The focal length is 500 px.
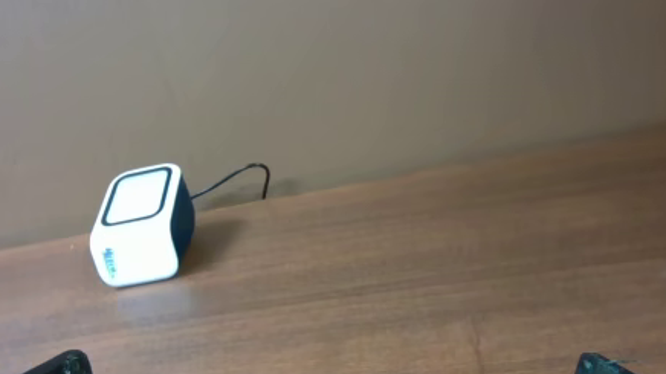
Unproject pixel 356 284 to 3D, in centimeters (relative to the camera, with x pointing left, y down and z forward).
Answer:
(-2.1, 8.6, 43.7)

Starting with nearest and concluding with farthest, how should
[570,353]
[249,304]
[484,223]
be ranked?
[570,353] < [249,304] < [484,223]

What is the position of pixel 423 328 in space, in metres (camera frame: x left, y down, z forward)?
(-0.068, 0.106, 0.369)

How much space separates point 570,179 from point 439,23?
0.226 meters

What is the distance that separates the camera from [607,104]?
0.602 metres

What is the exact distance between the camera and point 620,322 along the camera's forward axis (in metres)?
0.332

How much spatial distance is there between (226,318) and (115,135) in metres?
0.336

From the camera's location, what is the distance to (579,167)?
54.7cm

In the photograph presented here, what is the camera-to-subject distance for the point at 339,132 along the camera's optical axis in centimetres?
63.0

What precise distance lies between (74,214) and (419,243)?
497 millimetres

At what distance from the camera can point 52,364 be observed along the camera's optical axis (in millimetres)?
84

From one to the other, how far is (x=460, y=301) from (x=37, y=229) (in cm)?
61.5

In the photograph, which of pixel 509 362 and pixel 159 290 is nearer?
pixel 509 362

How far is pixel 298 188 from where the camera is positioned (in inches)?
26.19

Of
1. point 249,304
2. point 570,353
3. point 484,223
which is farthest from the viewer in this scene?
point 484,223

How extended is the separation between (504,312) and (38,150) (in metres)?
0.610

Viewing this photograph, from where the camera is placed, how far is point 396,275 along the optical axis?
1.441 ft

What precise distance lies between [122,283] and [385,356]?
1.011 feet

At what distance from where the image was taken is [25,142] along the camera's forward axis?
25.62 inches

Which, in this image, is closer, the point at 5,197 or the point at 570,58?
the point at 570,58

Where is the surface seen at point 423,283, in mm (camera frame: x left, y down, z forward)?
(-77, 82, 419)

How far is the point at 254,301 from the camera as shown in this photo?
450mm

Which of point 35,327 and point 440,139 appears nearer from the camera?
point 35,327
